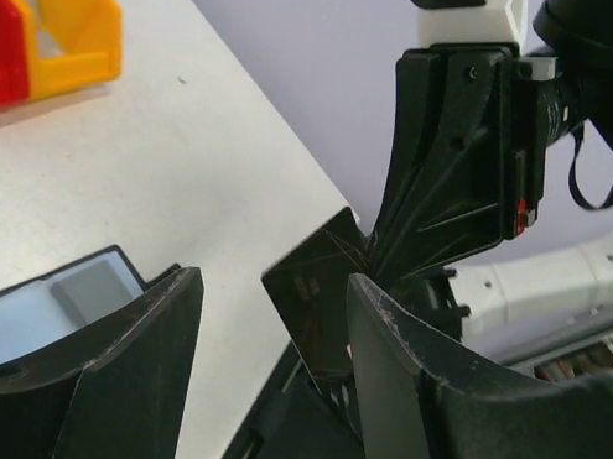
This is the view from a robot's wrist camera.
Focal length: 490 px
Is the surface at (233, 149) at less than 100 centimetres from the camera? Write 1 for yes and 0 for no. 1
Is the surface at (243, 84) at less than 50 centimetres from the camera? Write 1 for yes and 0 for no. 0
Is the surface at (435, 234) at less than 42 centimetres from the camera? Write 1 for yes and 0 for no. 1
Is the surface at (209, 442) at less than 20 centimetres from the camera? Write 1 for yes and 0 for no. 0
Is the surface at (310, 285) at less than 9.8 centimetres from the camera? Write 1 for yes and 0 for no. 0
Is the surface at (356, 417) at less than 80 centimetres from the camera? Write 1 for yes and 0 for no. 1
